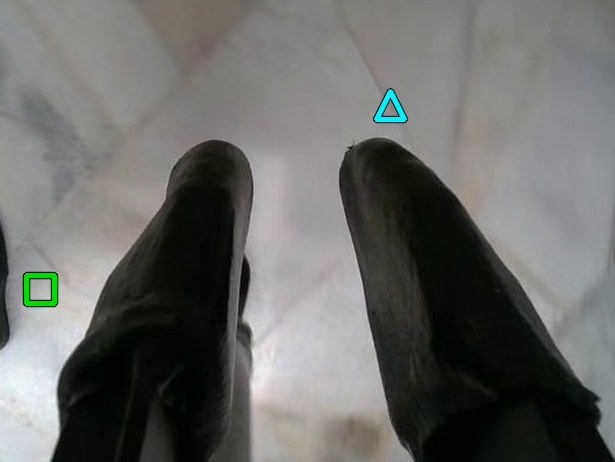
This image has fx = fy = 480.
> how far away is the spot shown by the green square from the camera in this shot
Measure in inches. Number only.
24
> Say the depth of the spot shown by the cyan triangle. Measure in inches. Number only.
26
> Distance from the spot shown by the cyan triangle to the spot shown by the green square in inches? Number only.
21
